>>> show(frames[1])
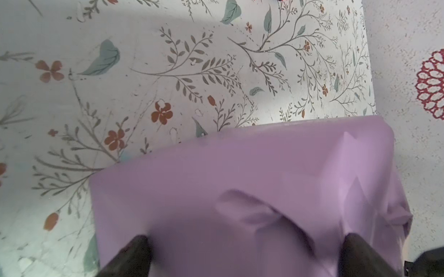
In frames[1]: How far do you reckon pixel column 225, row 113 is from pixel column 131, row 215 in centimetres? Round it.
11 centimetres.
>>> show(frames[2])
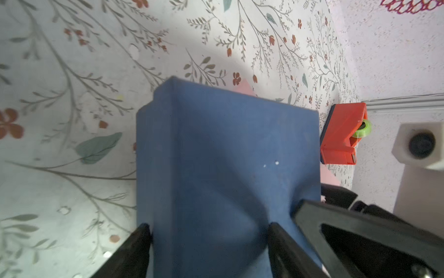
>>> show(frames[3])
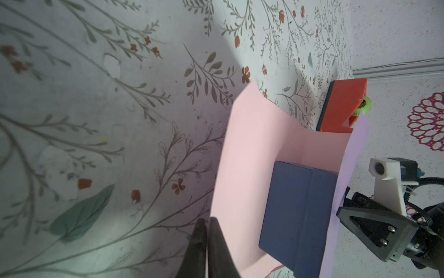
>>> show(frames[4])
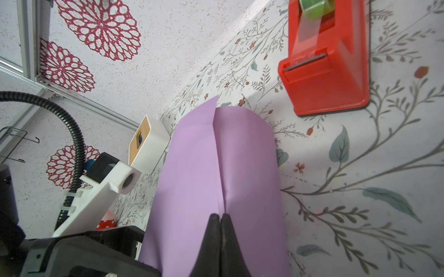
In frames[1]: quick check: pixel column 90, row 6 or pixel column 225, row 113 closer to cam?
Pixel column 90, row 6.
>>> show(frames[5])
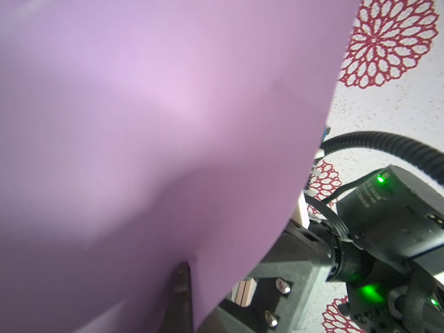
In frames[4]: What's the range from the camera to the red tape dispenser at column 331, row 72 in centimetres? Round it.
12 centimetres.
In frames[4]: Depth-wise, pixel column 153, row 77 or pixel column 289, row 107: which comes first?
Pixel column 289, row 107.
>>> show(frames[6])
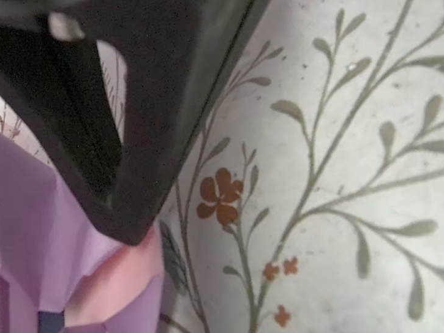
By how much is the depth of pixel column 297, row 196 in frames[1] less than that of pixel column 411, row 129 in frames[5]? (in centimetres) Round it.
43 centimetres.
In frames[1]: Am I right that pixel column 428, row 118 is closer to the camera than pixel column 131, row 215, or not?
No.
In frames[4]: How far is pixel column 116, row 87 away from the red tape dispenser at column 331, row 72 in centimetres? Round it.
73 centimetres.
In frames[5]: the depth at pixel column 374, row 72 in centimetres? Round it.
52 centimetres.
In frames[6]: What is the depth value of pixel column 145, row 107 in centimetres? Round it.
7 centimetres.
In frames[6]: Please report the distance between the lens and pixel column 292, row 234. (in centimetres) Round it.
9 centimetres.
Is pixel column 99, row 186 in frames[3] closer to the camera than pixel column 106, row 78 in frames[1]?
Yes.
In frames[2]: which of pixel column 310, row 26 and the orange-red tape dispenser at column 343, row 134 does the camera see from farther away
The orange-red tape dispenser at column 343, row 134.
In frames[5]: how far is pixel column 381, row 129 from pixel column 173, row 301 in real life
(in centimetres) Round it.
64 centimetres.
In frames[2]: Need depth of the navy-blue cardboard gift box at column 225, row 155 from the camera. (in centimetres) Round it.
8 centimetres.
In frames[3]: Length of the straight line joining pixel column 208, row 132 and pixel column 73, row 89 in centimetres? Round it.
9 centimetres.
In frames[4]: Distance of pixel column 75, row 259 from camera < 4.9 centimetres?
No.
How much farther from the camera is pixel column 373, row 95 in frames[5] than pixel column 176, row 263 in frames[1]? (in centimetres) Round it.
43 centimetres.
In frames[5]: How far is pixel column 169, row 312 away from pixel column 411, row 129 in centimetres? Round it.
67 centimetres.
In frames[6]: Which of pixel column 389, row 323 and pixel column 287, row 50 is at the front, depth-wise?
Pixel column 389, row 323.
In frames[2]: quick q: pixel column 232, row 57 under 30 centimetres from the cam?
Yes.
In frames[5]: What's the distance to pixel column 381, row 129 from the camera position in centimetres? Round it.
54 centimetres.
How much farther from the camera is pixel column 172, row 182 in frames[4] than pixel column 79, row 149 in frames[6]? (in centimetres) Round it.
7 centimetres.
